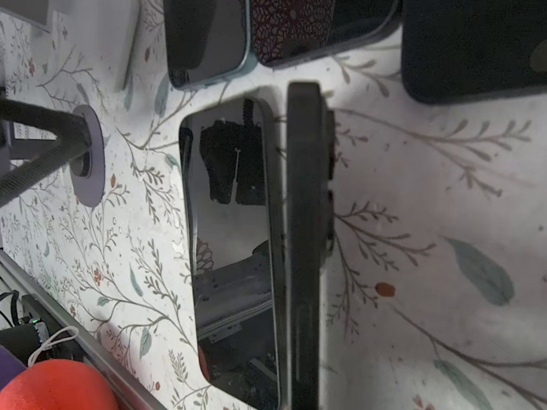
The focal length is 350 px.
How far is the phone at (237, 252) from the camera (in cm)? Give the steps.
Actual span ≈ 14.6 cm
Endpoints: (224, 103), (252, 406)
Span in the image = √((252 - 224)² + (406 - 103)²) = 304 px
Depth = focal length · actual span / span in the image = 350 · 14.6 / 304 = 16.8 cm
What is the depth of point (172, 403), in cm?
25.7
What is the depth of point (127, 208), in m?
0.268
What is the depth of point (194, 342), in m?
0.228
